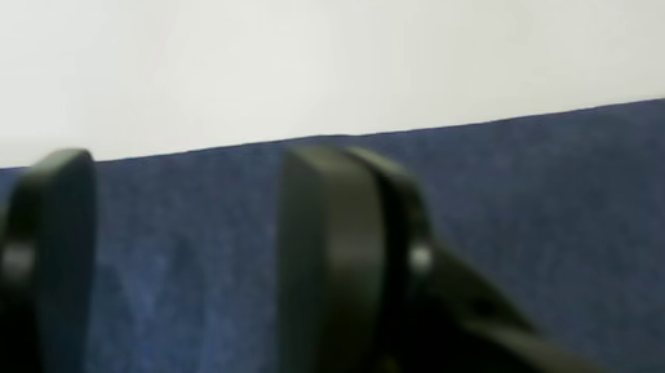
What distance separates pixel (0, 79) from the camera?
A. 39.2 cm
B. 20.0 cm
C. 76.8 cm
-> B.
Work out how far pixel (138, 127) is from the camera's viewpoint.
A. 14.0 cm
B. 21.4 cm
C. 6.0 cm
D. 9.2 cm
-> B.
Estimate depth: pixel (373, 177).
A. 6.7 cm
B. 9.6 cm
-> B.
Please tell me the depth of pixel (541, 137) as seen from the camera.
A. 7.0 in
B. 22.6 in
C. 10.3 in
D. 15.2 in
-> C.
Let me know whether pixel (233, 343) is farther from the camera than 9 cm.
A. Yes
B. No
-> A.
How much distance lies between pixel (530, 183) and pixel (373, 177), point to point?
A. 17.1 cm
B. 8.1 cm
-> A.
